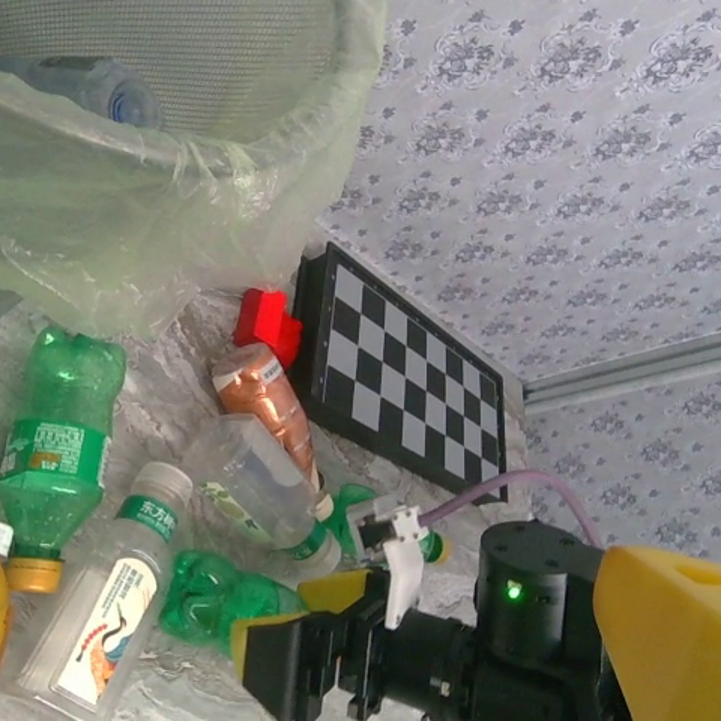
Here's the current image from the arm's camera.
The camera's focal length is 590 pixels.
Query: What distance along the pointing axis separates the jaws from the green translucent plastic bottle at <50, 476>?
Result: 204 mm
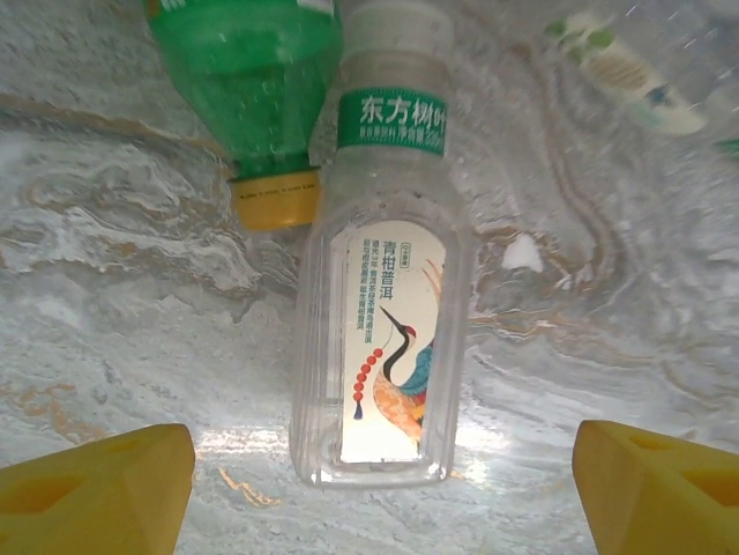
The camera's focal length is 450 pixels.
Query: What distance along the pointing axis separates the jaws from the green bottle at <252, 64>?
Result: 76 mm
